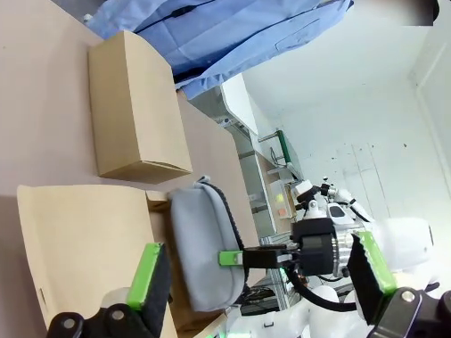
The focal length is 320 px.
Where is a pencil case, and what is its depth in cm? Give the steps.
Location: (201, 246)
Edge pixels: (191, 186), (226, 308)
Apparent size = sqrt((226 - 191)^2 + (308 - 186)^2) = 127 px
Actual size ≈ 20.3 cm
Depth = focal length * actual size / apparent size = 320 * 20.3 / 127 = 51.1 cm
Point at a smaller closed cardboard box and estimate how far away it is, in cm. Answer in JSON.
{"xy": [134, 108], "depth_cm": 47.3}
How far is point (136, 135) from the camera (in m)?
0.459
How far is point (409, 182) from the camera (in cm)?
331.0
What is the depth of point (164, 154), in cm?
52.6
